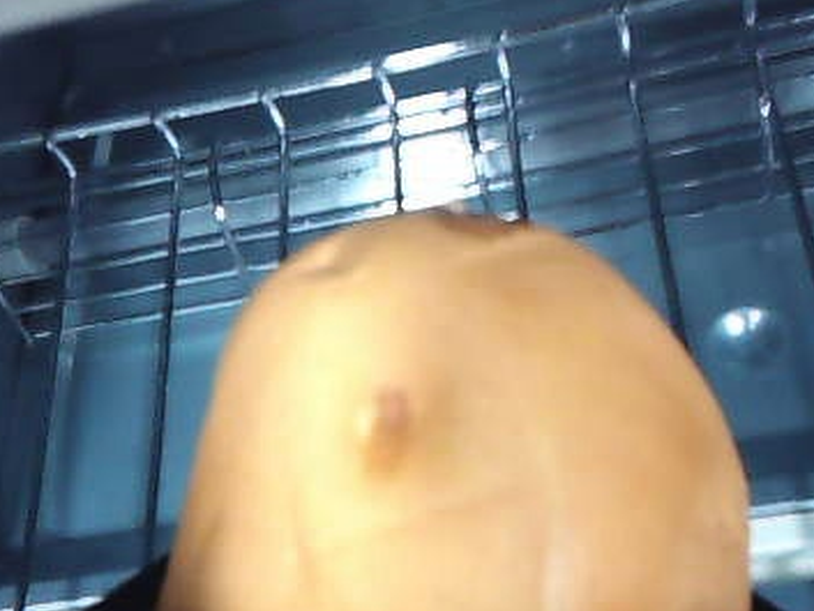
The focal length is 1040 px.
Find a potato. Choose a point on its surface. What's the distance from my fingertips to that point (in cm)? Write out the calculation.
Where the fingertips would meet: pixel (444, 577), depth: about 13.4 cm
Potato: pixel (455, 600), depth: about 8.1 cm
Ahead = object depth - fingertip depth = 8.1 - 13.4 = -5.3 cm
Right of the fingertips: about 0.1 cm
Down from the fingertips: about -0.8 cm
Distance = sqrt(ahead^2 + right^2 + down^2) = sqrt((-5.3)^2 + 0.1^2 + (-0.8)^2) = 5.4 cm
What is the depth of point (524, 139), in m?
0.25
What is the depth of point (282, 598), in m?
0.09
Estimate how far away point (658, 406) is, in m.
0.09
